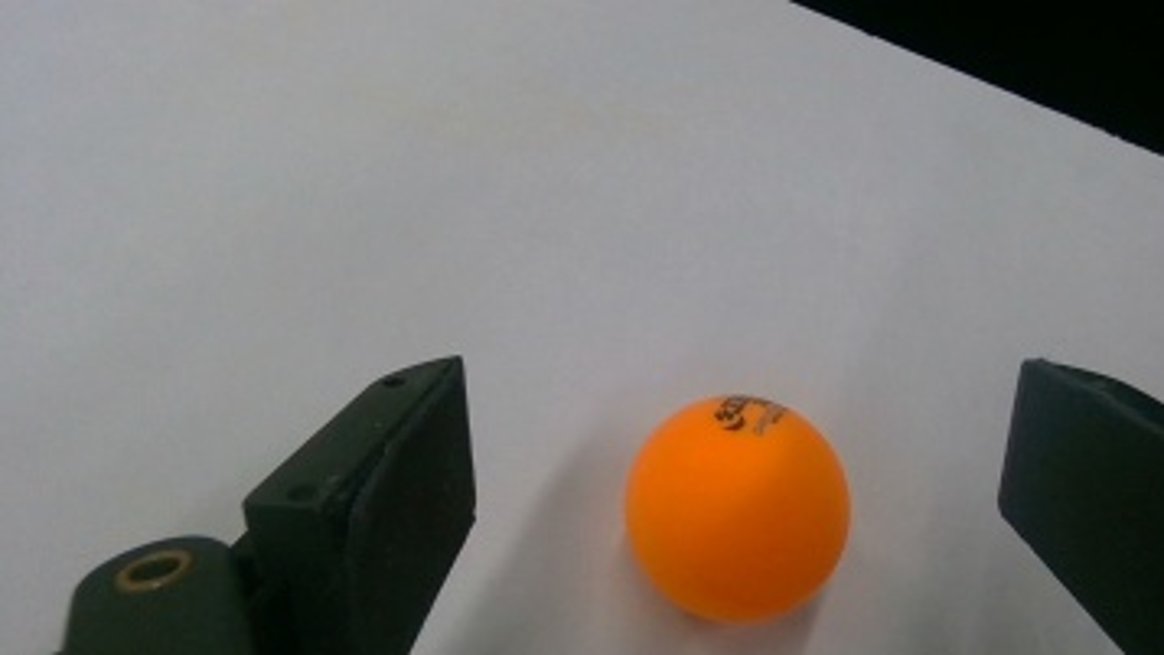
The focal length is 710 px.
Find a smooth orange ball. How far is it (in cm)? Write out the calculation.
Pixel: (741, 503)
Endpoints: (736, 395), (736, 624)
Span in pixels = 624 - 395 = 229 px
True span ~ 3.9 cm
Depth = focal length * true span / span in pixels = 710 * 3.9 / 229 = 12.1 cm
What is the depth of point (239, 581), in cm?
6.3
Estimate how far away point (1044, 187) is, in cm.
23.1
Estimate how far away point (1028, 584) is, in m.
0.153
